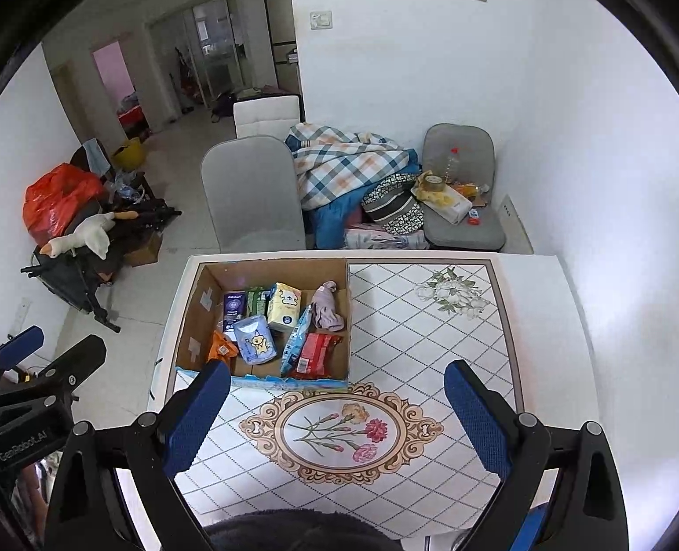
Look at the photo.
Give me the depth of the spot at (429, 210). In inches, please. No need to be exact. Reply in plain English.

In this image, the depth of the spot at (429, 210) is roughly 47 in.

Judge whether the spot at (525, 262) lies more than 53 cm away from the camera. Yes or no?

Yes.

